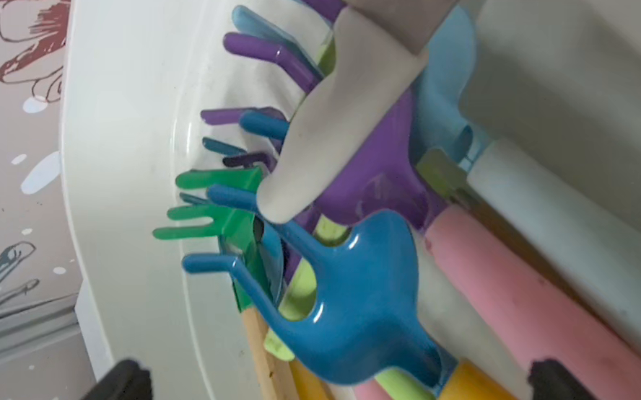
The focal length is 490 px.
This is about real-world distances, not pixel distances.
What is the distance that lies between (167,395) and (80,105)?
160 mm

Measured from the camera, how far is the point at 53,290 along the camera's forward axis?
65.1cm

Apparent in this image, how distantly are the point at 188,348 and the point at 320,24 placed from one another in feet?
0.60

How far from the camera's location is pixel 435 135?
0.502 ft

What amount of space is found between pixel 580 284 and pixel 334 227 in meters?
0.08

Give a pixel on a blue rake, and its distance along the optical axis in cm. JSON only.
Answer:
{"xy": [358, 300], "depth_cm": 16.9}

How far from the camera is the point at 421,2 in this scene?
10.1 centimetres

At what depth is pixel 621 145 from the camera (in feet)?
0.47

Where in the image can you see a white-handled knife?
(342, 122)

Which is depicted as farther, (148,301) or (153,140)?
(153,140)

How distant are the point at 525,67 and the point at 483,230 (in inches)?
2.13

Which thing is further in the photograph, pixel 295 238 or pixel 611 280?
pixel 295 238

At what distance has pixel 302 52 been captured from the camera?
0.611 feet

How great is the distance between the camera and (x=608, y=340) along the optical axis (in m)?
0.13

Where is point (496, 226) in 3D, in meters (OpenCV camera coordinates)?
(0.054, 0.006, 0.152)

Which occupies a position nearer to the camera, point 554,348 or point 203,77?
point 554,348

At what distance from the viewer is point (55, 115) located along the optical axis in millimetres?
438

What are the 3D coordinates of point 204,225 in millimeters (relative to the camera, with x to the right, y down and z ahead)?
(-65, 11, 285)

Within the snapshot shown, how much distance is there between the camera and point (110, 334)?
279 mm
